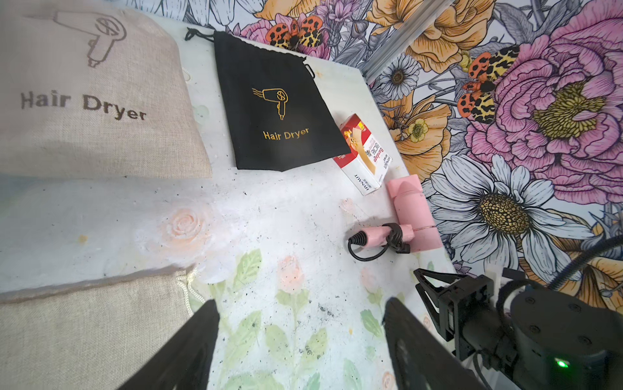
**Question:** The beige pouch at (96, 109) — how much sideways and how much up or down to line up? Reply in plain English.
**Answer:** It needs 18.2 cm to the left and 6.0 cm up.

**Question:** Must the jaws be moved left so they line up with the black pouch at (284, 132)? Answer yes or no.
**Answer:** yes

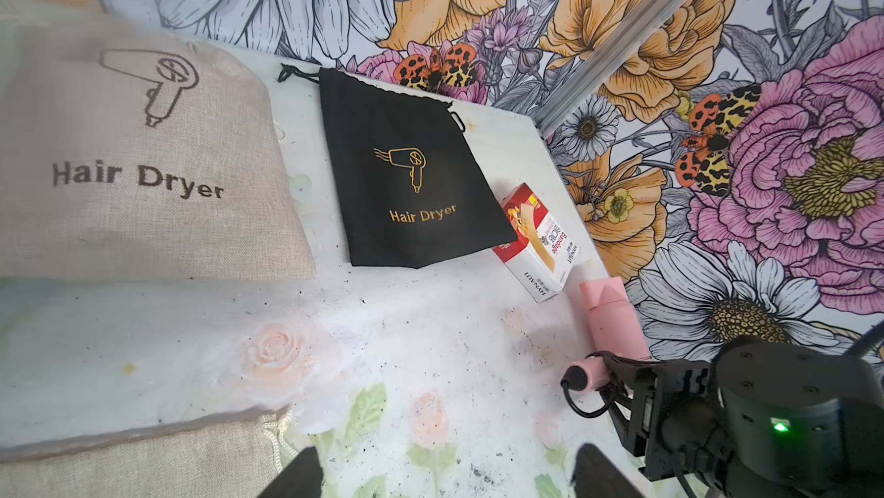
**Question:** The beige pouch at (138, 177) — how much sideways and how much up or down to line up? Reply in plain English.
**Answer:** It needs 19.1 cm to the left and 4.8 cm up.

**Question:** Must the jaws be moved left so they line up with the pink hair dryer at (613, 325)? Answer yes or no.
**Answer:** no

